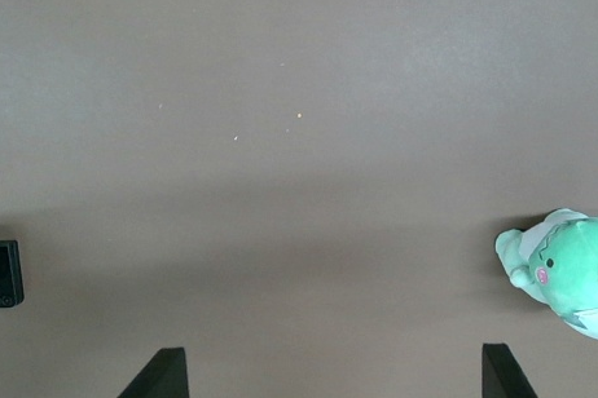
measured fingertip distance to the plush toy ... 13.3 in
